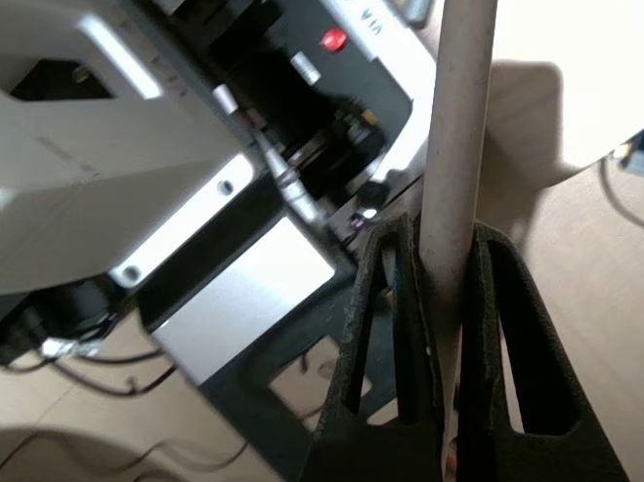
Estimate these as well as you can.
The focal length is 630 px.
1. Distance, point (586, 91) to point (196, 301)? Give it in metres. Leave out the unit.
0.293
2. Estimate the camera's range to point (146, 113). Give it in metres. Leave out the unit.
0.356
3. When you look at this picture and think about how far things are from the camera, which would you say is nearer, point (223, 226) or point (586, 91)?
point (586, 91)
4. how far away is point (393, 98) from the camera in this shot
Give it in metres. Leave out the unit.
0.808
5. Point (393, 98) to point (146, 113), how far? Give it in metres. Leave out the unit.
0.502
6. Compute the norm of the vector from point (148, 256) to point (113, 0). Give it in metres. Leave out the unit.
0.171
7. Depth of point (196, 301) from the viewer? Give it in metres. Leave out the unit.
0.454
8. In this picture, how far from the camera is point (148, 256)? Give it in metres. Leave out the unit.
0.460
